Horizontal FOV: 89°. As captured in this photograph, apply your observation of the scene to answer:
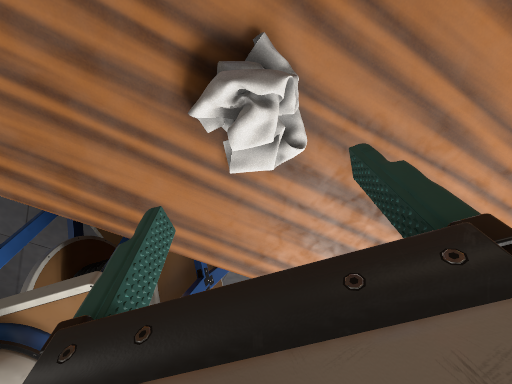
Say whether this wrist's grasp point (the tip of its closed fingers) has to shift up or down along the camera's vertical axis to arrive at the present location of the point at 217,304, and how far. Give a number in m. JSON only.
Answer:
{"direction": "down", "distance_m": 0.027}

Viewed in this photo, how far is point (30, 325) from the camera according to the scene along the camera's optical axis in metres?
0.479

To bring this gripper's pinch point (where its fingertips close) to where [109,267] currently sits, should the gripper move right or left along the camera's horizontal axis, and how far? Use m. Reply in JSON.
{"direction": "left", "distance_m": 0.064}

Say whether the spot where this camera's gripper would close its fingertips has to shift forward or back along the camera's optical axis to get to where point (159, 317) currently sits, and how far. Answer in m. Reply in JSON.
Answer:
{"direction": "back", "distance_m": 0.088}

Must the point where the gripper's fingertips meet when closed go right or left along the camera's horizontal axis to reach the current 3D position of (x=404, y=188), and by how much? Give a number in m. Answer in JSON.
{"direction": "right", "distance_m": 0.055}

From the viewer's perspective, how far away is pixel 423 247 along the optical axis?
0.058 metres

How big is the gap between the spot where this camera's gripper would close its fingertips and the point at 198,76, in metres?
0.241

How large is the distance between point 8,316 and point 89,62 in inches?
18.52

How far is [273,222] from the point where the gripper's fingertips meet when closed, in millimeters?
299

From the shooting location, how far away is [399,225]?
0.338 feet

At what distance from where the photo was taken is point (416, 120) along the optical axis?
0.372 metres

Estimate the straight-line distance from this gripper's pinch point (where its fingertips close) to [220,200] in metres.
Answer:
0.273

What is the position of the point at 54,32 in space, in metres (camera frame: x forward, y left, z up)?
(0.300, 0.231, 0.183)

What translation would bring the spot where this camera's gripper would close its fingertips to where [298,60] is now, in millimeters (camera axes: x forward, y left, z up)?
(174, -53, 164)

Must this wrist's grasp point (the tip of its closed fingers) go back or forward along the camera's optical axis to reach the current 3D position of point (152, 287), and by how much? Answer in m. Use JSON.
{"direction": "back", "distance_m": 0.030}

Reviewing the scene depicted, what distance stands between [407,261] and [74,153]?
1.418 ft

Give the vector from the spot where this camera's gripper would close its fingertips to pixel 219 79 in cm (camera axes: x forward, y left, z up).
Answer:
(14.7, 4.2, 12.9)

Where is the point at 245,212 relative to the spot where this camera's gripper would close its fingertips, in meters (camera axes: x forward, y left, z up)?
(0.280, 0.017, -0.034)

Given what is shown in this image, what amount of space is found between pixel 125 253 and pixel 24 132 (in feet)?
1.183

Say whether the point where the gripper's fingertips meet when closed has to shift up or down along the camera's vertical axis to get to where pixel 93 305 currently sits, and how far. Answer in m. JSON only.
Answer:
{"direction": "down", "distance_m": 0.042}
